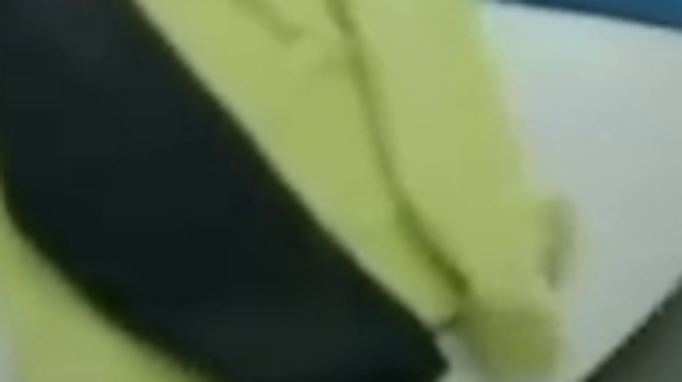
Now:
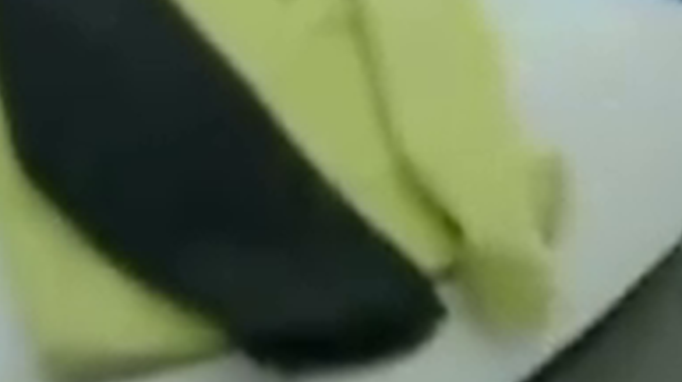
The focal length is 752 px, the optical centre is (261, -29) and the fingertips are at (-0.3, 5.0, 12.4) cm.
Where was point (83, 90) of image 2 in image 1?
[75, 138]
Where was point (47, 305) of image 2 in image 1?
[42, 365]
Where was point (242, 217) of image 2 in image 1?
[239, 271]
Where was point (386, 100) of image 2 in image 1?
[387, 145]
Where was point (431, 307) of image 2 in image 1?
[433, 360]
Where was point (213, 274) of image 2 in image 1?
[211, 330]
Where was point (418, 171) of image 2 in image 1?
[421, 219]
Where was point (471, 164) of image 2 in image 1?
[474, 210]
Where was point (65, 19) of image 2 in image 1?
[57, 62]
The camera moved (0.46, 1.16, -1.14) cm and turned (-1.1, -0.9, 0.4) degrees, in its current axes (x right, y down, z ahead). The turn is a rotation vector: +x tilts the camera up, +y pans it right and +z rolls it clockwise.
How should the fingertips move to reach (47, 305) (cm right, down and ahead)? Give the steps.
Same point in image 1: (42, 365)
Lens distortion: too large to triangulate
Depth ~ 23.0 cm
Right of the camera ~ -7.3 cm
Down from the camera ~ 11.4 cm
Offset = (right, down, depth) - fingertips = (-7.3, 11.4, 23.0) - (-0.3, 5.0, 12.4) = (-7.0, 6.4, 10.6) cm
Between the fingers? no
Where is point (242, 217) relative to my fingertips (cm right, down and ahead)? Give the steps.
Same point in image 1: (239, 271)
Lens distortion: too large to triangulate
Depth ~ 27.9 cm
Right of the camera ~ -0.7 cm
Down from the camera ~ 9.5 cm
Offset = (right, down, depth) - fingertips = (-0.7, 9.5, 27.9) - (-0.3, 5.0, 12.4) = (-0.4, 4.5, 15.5) cm
Between the fingers? no
